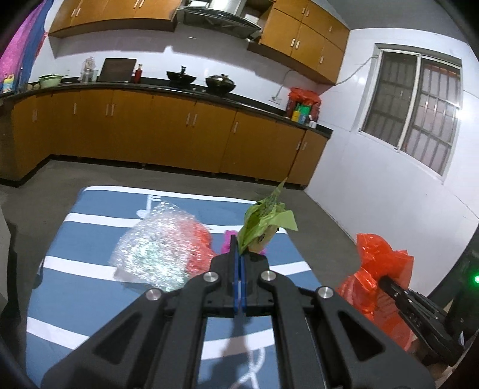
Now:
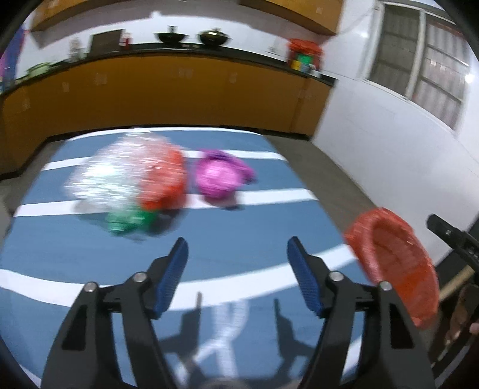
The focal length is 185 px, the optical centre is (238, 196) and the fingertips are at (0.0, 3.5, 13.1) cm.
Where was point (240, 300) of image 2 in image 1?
[260, 348]
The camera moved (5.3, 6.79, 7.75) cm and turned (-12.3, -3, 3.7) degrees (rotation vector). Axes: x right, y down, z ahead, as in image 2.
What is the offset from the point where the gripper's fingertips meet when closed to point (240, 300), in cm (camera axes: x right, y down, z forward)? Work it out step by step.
Same point in image 1: (260, 348)
Lens distortion: too large to triangulate
Depth ≈ 15.1 cm
Right of the camera ≈ 0.2 cm
Down from the camera ≈ 9.6 cm
From the fingertips = (right, down, depth) − fingertips = (0.2, 9.6, 15.1) − (0.0, 3.5, 13.1) = (0.2, 6.1, 2.0) cm
Would the fingertips close on that exact spot? no
